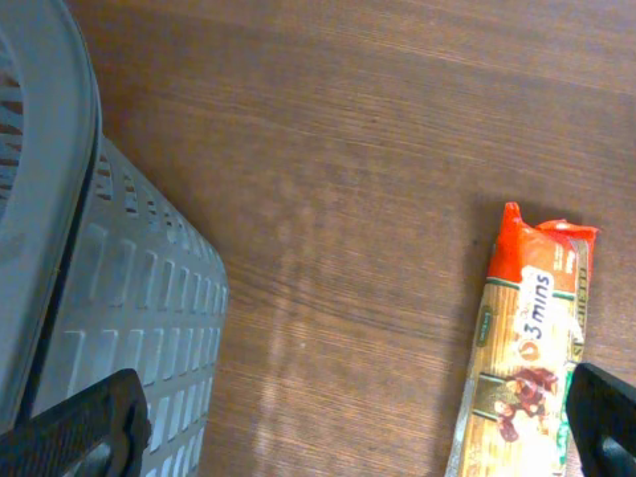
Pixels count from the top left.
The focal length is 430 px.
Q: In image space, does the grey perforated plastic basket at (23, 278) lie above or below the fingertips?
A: above
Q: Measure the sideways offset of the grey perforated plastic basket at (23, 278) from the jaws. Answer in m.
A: left 0.089m
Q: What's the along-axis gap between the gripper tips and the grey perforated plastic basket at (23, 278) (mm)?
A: 27mm
